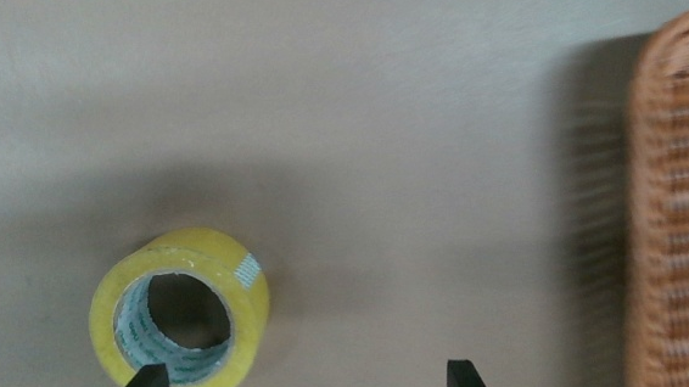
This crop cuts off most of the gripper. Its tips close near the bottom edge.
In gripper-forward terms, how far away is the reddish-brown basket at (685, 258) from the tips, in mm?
138 mm or so.

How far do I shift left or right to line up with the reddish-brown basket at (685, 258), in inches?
About 9.3 in right.

